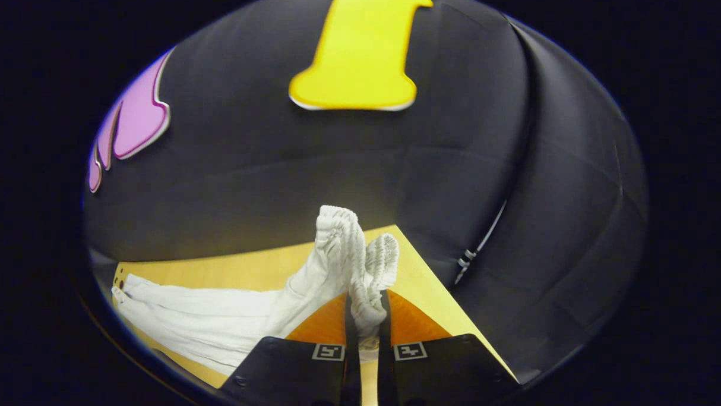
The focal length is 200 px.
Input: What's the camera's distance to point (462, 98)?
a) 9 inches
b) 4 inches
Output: a
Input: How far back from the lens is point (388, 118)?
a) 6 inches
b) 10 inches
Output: b
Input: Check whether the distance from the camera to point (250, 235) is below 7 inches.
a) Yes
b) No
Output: b
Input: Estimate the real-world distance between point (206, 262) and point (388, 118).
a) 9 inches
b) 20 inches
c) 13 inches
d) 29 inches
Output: b
